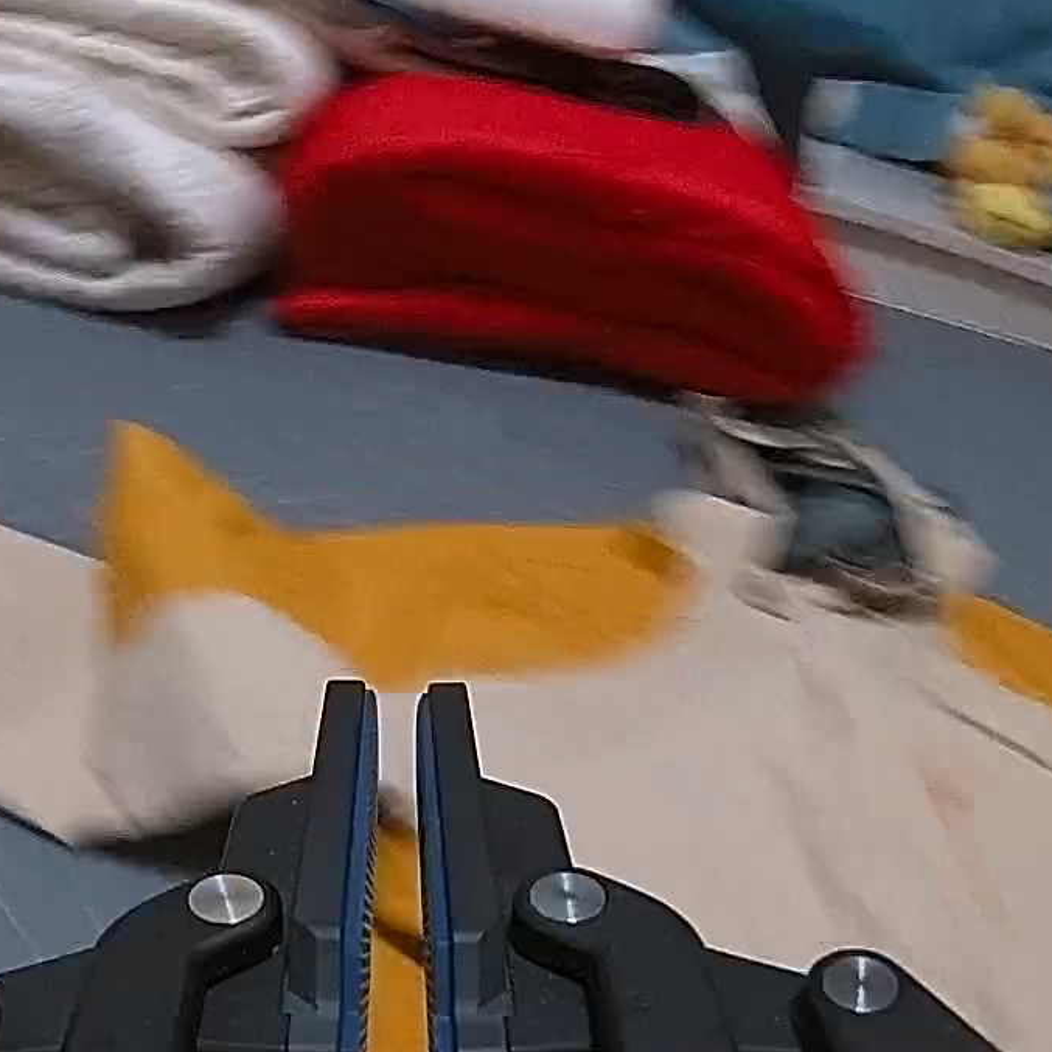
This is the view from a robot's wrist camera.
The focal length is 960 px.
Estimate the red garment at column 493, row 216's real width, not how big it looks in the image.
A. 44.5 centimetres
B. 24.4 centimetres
B
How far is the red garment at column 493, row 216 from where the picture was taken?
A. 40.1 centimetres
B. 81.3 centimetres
B
